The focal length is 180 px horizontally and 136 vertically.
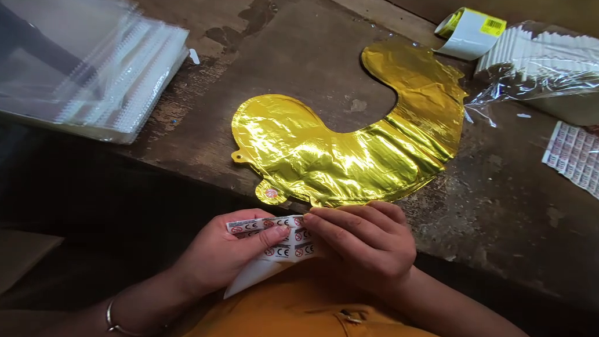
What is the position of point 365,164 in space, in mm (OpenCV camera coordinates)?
(93, -7, 274)

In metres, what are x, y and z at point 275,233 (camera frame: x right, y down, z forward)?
(-0.023, 0.080, 0.162)

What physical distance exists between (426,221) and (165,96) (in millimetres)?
423

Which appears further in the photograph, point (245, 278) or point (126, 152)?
point (126, 152)

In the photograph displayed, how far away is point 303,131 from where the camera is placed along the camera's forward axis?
265mm

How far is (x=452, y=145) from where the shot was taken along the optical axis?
327 mm

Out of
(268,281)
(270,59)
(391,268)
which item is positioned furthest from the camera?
(270,59)

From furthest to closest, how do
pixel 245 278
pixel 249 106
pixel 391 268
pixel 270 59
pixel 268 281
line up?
pixel 270 59, pixel 249 106, pixel 268 281, pixel 245 278, pixel 391 268

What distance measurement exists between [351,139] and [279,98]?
0.422ft

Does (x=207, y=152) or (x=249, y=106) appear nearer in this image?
(x=207, y=152)

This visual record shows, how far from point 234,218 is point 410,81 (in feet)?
1.33

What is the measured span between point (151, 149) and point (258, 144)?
127mm

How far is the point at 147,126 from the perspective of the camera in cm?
21.6

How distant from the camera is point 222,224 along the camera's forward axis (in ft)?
0.53

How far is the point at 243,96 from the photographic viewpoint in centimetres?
26.7

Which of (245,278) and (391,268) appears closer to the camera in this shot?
(391,268)

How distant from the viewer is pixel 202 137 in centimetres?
23.0

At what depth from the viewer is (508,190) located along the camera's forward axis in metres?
0.34

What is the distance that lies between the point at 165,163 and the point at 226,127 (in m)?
0.10

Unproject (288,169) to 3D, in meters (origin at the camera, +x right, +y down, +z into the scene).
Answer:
(-0.015, 0.002, 0.236)

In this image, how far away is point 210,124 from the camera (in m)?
0.24

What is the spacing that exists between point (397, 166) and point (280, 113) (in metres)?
0.19

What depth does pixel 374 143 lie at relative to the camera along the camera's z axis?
285 millimetres
